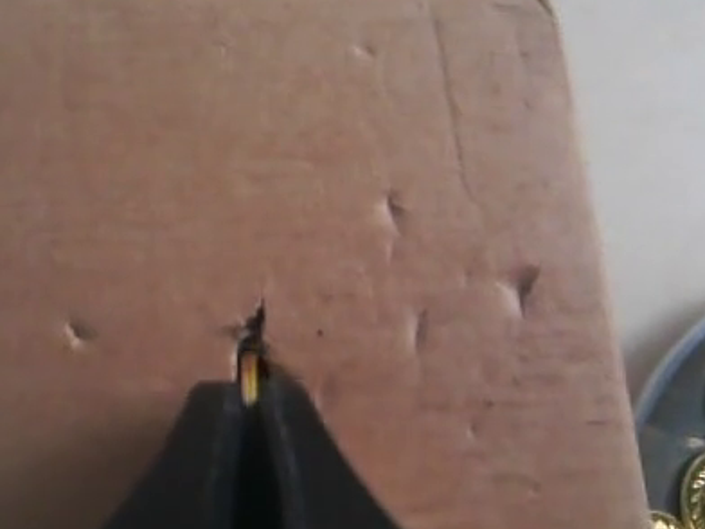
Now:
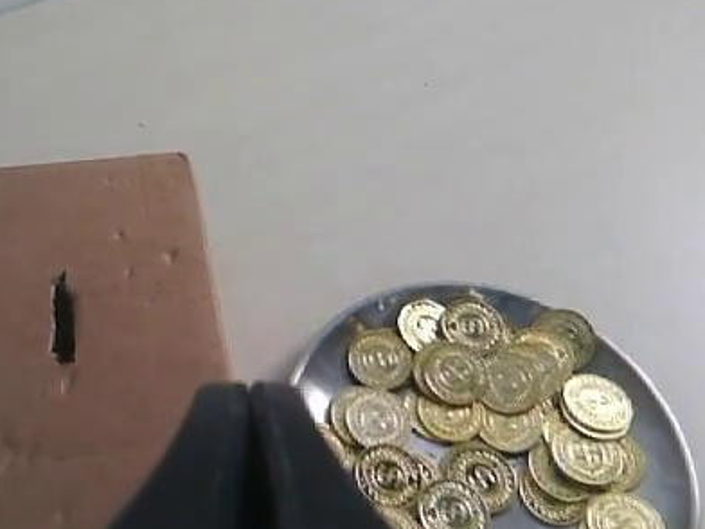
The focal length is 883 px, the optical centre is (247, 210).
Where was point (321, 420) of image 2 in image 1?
[660, 504]
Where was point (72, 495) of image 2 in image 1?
out of view
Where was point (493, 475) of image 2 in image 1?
out of view
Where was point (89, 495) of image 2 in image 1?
out of view
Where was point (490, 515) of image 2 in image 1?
out of view
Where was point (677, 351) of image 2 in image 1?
out of view
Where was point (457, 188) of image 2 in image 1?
out of view
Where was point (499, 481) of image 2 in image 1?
out of view
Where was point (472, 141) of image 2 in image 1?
out of view
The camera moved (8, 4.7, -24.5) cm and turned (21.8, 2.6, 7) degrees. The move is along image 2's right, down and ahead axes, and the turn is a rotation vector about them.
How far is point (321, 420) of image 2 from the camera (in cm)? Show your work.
Match in image 1: (660, 504)
Lens distortion: small
Corrected for the turn = (660, 504) rotated by (-21.8, -2.6, -7) degrees = (759, 873)
Shift in y = 873 - 420 = 453 px
Pixels from centre = 873 - 210 = 663 px
Depth = (focal length * move down - pixels from centre * move ahead) / shift = (883 * 4.7 - 663 * (-24.5)) / 453 = (4150.1 - (-16243.5)) / 453 = 20393.6 / 453 = 45.0 cm
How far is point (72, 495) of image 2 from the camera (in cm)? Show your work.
Match in image 1: out of view, so can't triangulate
Depth by eye ~ 31.9 cm
